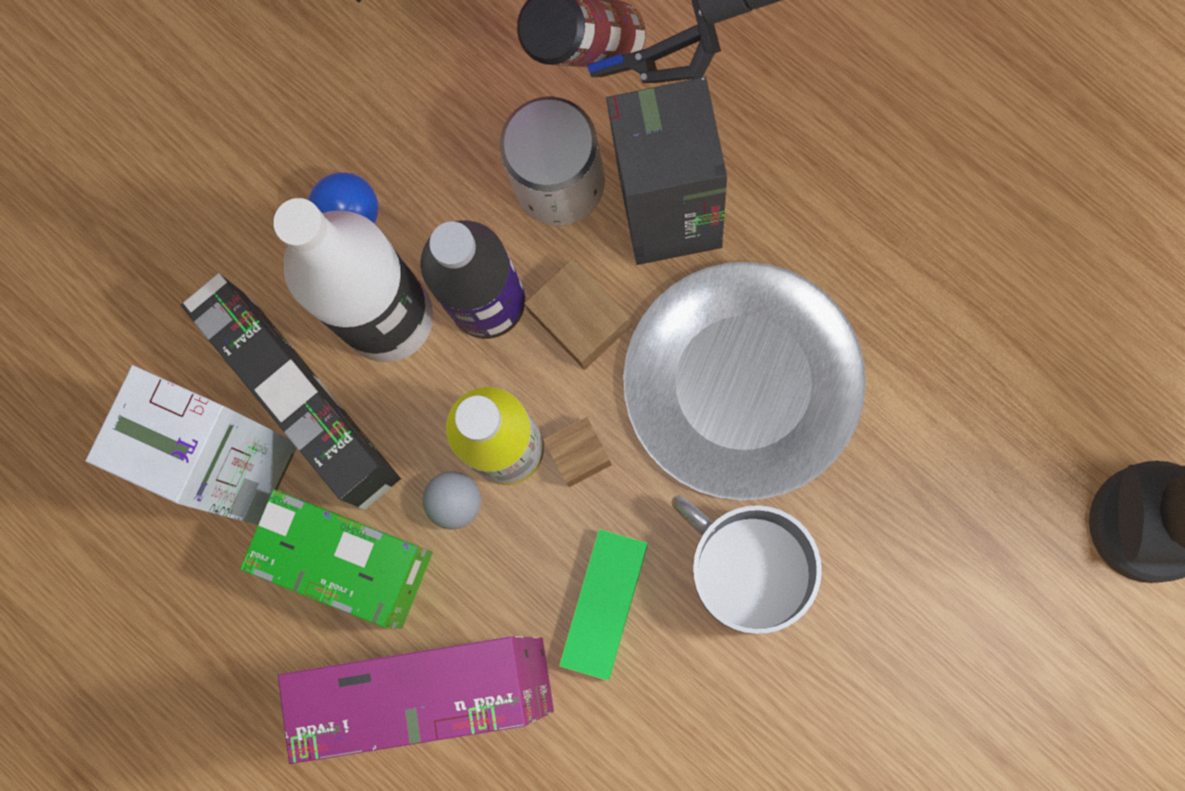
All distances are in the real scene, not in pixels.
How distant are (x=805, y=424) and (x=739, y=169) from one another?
21.6 centimetres

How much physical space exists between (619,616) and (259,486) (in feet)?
0.965

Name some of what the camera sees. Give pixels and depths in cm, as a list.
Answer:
- bottle (353, 281): 110.6 cm

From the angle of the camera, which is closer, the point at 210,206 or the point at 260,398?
the point at 260,398

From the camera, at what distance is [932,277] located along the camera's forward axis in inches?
51.11

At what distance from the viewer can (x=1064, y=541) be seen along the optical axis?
4.138ft

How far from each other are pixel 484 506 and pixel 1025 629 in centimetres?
43.0

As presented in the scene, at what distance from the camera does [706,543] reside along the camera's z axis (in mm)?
1267

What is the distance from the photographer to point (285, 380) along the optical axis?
1.220m

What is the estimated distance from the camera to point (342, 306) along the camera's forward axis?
3.680 ft

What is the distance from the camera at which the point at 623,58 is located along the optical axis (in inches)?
47.44

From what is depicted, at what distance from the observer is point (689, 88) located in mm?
1118

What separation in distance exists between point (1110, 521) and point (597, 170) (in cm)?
47.0

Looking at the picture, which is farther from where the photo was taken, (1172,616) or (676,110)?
(1172,616)

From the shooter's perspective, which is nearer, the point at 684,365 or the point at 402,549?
the point at 402,549

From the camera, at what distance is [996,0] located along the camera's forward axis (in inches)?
52.32

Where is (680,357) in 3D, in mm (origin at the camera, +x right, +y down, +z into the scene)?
(70, -30, 1297)

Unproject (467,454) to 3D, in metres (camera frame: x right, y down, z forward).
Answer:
(-0.089, 0.042, 1.162)
